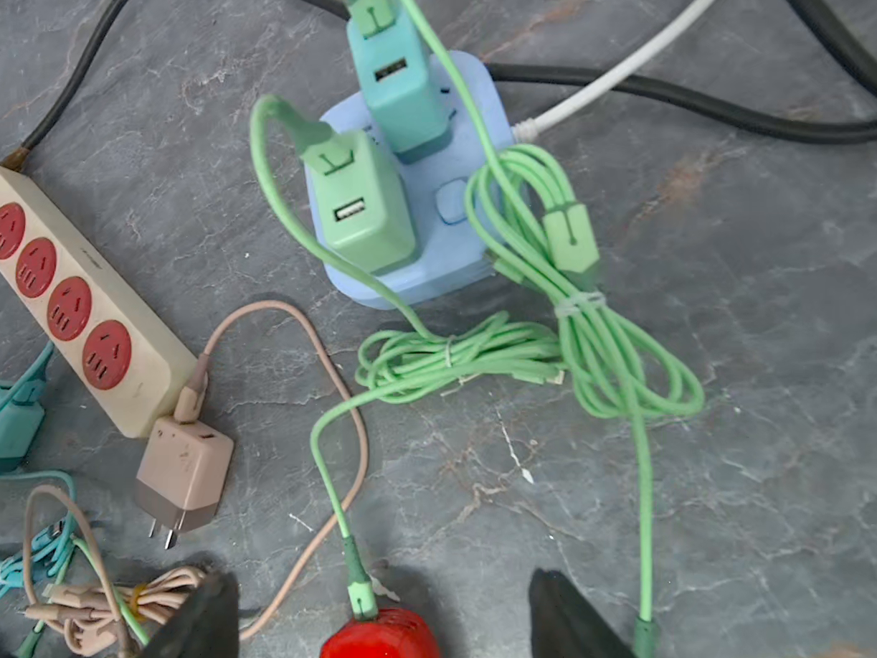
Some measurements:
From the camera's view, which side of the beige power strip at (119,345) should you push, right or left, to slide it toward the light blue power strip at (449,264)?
left
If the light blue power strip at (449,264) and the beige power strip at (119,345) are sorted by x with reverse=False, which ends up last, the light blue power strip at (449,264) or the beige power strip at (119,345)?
the light blue power strip
